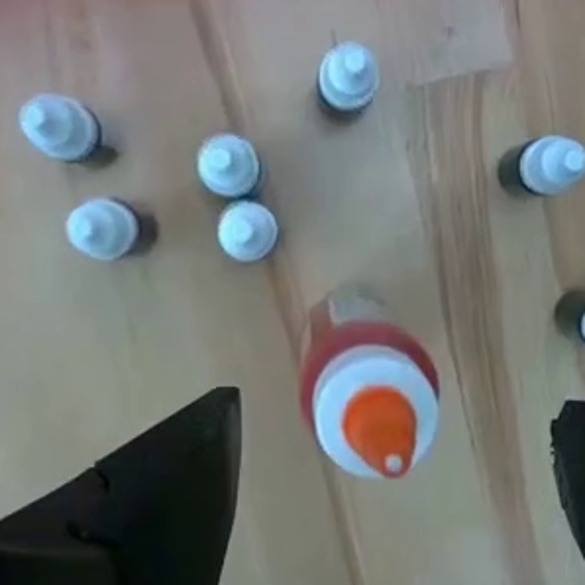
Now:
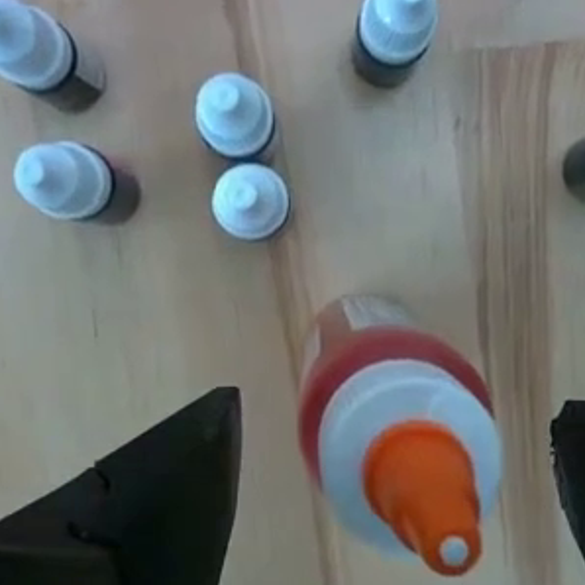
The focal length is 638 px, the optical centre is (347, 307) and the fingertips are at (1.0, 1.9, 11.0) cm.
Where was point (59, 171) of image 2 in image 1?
[103, 226]
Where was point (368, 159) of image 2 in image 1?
[338, 181]
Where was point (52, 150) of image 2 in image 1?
[92, 208]
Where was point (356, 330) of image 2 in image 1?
[336, 326]
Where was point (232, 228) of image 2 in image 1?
[236, 254]
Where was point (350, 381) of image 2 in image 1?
[332, 368]
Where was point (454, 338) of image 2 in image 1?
[412, 323]
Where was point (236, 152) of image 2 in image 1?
[232, 193]
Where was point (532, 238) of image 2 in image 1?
[479, 231]
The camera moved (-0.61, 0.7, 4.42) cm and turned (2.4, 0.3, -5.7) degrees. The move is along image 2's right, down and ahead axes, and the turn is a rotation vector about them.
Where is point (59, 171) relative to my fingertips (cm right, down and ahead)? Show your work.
Match in image 1: (103, 226)
Lens distortion: small
Corrected for the turn = (103, 226) rotated by (-2.4, -0.3, 5.7) degrees = (108, 229)
Parallax in y = 229 - 171 = 58 px
Pixels from centre = 229 - 307 = -78 px
Depth = (focal length * move down - pixels from centre * move ahead) / parallax = (638 * 0.7 - (-78) * 4.42) / 58 = (446.6 - (-344.76)) / 58 = 791.36 / 58 = 13.6 cm
Right of the camera = (x - centre x) * depth / focal length = (59 - 347) * 13.6 / 638 = -6.1 cm
Down from the camera = (y - centre y) * depth / focal length = (171 - 307) * 13.6 / 638 = -2.9 cm
From the fingertips = (right, down, depth) - fingertips = (-6.1, -2.9, 13.6) - (1.0, 1.9, 11.0) = (-7.1, -4.8, 2.6) cm
Between the fingers? no
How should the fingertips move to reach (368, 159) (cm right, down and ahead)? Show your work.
Match in image 1: (338, 181)
Lens distortion: small
Corrected for the turn = (338, 181) rotated by (-2.4, -0.3, 5.7) degrees = (346, 208)
Parallax in y = 208 - 159 = 49 px
Pixels from centre = 208 - 307 = -99 px
Depth = (focal length * move down - pixels from centre * move ahead) / parallax = (638 * 0.7 - (-99) * 4.42) / 49 = (446.6 - (-437.58)) / 49 = 884.18 / 49 = 18.0 cm
Right of the camera = (x - centre x) * depth / focal length = (368 - 347) * 18.0 / 638 = 0.6 cm
Down from the camera = (y - centre y) * depth / focal length = (159 - 307) * 18.0 / 638 = -4.2 cm
From the fingertips = (right, down, depth) - fingertips = (0.6, -4.2, 18.0) - (1.0, 1.9, 11.0) = (-0.4, -6.1, 7.0) cm
Between the fingers? no
